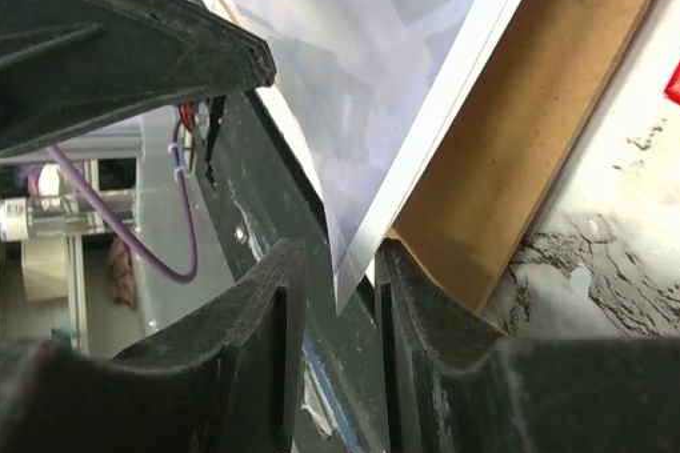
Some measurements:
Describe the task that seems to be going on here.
A gripper seems to be grasping or handling the corner of a clear, pale sheet or sleeve.
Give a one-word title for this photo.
Gripping
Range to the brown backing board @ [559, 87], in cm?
11.4 cm
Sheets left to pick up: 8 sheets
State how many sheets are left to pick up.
There are 8 sheets left to pick up.
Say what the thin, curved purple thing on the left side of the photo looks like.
It looks like a purple cable or tube.
